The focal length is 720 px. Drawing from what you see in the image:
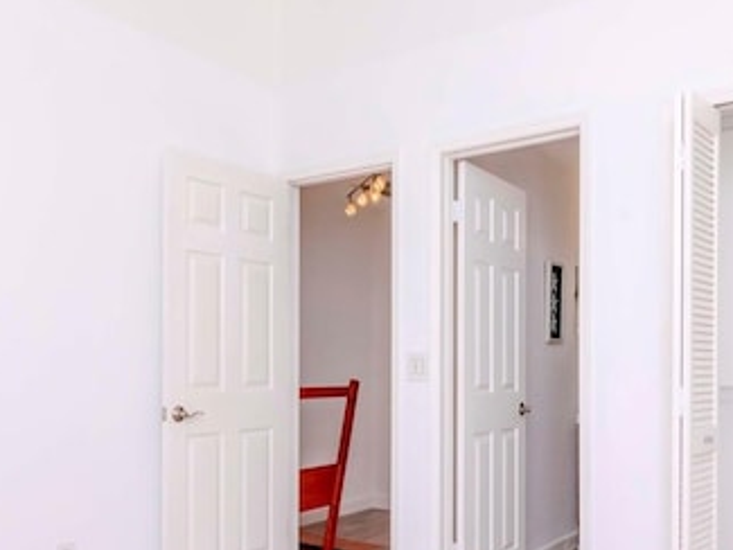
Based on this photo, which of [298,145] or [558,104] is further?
[298,145]

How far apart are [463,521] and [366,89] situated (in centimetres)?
204

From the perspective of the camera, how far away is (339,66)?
11.9 feet

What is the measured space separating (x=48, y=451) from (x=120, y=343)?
511 mm

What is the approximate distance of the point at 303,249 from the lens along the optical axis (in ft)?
17.7

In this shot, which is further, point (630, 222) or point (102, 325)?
point (102, 325)

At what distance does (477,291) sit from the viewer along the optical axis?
10.8 ft

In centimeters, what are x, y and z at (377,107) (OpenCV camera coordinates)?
(7, -76, 344)

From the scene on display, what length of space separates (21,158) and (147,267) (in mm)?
619

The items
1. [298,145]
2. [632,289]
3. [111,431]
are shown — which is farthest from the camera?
[298,145]

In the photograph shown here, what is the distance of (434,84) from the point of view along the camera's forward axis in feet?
10.7

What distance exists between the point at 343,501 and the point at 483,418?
2.52 meters

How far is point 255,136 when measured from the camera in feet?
12.4

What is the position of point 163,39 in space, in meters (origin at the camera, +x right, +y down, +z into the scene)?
(-0.87, -1.02, 3.45)

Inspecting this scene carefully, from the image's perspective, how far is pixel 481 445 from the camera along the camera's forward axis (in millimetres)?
3264

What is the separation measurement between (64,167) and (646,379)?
238 cm

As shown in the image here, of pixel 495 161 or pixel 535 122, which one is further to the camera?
pixel 495 161

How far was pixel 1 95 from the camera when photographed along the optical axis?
2.87m

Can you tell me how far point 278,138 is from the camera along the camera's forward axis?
3.86m

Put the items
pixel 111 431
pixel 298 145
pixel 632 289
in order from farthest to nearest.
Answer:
pixel 298 145
pixel 111 431
pixel 632 289

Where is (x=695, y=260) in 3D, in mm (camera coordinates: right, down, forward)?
(1108, -48, 2312)

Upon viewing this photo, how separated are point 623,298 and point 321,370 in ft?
10.5

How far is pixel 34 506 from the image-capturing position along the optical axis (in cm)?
278
